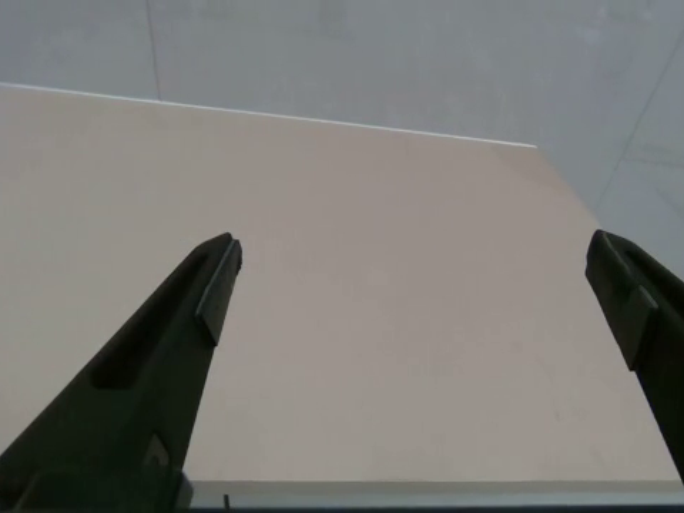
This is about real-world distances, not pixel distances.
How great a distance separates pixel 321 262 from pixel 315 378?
13.1 cm

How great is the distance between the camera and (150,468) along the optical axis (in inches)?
2.96

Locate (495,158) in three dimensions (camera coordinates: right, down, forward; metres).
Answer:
(0.226, -0.144, 0.666)

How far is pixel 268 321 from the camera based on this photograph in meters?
0.408

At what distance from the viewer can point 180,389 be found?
0.087 m

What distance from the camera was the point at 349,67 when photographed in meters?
0.727

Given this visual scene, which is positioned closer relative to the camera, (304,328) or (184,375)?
(184,375)

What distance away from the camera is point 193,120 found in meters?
0.644

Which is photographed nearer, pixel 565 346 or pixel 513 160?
pixel 565 346

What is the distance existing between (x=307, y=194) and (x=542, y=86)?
0.470 meters

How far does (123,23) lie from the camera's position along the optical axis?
69.3 cm

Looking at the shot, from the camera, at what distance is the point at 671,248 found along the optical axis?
40.58 inches

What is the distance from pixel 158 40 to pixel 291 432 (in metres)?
0.625

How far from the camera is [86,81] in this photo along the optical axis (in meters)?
0.736

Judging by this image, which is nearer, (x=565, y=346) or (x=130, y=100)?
(x=565, y=346)

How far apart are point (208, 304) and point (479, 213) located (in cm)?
50.9

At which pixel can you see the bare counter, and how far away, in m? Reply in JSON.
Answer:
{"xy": [356, 214], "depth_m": 0.532}

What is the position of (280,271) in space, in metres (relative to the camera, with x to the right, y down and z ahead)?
(-0.059, 0.015, 0.452)
